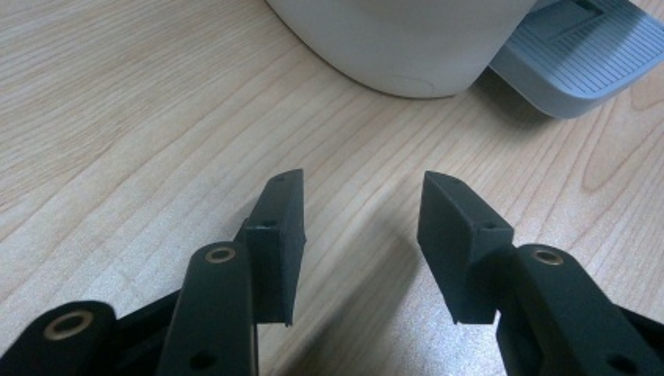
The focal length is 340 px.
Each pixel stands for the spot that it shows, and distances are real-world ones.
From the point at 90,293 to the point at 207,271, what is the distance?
0.185 feet

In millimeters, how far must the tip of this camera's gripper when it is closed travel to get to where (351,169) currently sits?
16

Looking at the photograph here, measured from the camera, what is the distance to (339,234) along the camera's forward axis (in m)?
0.11

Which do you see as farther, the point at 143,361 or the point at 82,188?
the point at 82,188

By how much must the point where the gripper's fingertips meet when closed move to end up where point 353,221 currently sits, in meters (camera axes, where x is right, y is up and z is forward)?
(-0.003, -0.003, -0.002)

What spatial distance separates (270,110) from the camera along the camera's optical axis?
128 mm

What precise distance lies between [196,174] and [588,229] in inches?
5.42

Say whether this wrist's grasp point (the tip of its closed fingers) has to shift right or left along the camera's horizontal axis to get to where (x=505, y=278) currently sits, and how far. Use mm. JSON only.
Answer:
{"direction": "right", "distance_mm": 26}

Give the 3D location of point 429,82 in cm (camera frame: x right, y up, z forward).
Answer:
(3.5, 3.8, 12.2)

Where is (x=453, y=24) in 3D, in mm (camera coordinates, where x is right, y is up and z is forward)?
(34, 47, 96)

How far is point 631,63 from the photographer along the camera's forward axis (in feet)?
0.38

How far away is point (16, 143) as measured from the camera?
0.365ft

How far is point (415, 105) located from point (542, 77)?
44mm

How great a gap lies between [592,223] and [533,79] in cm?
5.6

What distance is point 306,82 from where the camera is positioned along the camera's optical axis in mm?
135

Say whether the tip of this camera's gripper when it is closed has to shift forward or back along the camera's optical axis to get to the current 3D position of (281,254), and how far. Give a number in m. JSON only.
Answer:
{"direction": "back", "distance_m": 0.044}

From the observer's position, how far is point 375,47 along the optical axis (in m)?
0.11

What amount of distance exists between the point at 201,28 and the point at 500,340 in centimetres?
15.2

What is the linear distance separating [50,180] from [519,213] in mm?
156

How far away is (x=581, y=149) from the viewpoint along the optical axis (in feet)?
0.44

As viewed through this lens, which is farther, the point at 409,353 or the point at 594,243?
the point at 594,243

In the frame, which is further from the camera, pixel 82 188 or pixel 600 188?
pixel 600 188

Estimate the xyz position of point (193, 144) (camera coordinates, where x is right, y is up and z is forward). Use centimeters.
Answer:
(-4.8, 1.5, 11.8)

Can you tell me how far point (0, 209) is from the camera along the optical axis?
102 millimetres

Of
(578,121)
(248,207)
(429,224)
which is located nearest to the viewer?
(429,224)

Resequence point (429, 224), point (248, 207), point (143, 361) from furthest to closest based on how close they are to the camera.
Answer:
point (248, 207) > point (429, 224) > point (143, 361)

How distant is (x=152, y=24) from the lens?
0.14 m
